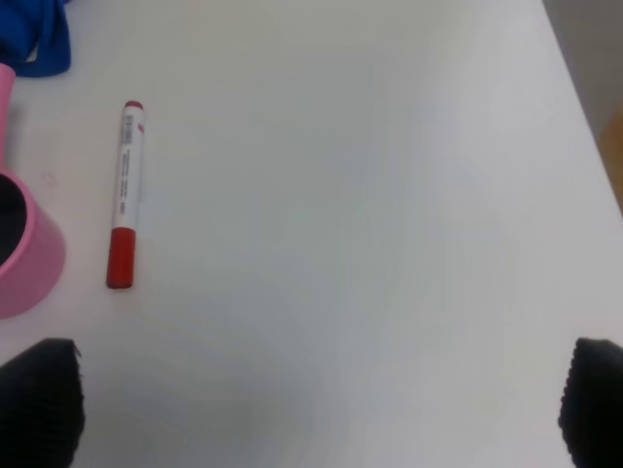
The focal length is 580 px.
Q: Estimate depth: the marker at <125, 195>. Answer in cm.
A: 39.1
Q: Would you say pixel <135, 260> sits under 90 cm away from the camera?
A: Yes.
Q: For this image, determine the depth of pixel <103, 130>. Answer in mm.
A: 436
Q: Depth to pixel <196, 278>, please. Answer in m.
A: 0.378
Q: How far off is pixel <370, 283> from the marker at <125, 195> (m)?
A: 0.172
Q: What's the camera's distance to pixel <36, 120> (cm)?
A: 44.2
